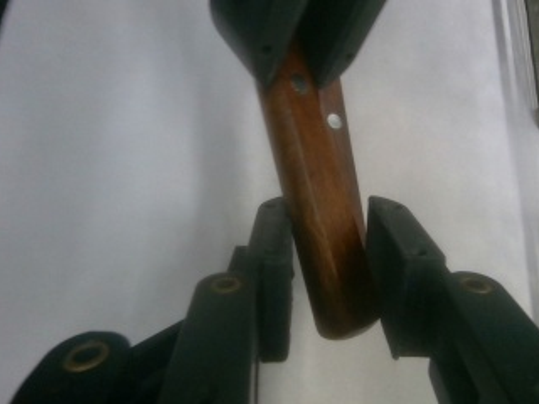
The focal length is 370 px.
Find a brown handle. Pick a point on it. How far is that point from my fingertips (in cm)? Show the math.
Where the fingertips would meet: pixel (326, 223), depth ≈ 11.2 cm
Brown handle: pixel (304, 110), depth ≈ 9.3 cm
Ahead = object depth − fingertip depth = 9.3 − 11.2 = -1.9 cm
Right of the fingertips ≈ -0.7 cm
Down from the fingertips ≈ -3.0 cm
Total distance = √(ahead² + right² + down²) = √((-1.9)² + (-0.7)² + (-3.0)²) = 3.6 cm
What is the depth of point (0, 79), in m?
0.11
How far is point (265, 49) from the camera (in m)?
0.08
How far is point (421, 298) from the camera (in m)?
0.07
